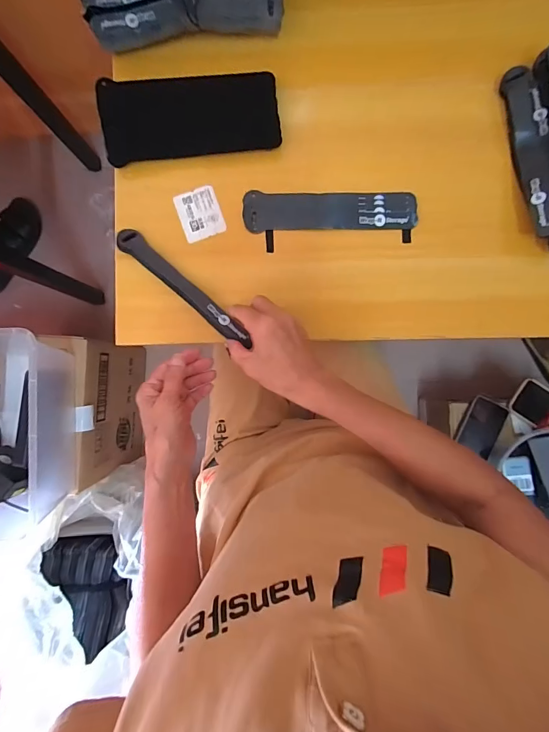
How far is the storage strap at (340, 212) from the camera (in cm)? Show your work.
Opposite edges: (242, 212), (416, 212)
Real size ≈ 20.6 cm
Size in pixels = 416 − 242 = 174 px
Focal length ≈ 360 px
Distance = focal length × real size / size in pixels = 360 × 20.6 / 174 = 42.6 cm
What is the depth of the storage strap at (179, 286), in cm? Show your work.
Opposite edges: (119, 231), (250, 349)
Real size ≈ 20.0 cm
Size in pixels = √((250 − 119)² + (349 − 231)²) = 176 px
Distance = focal length × real size / size in pixels = 360 × 20.0 / 176 = 40.9 cm
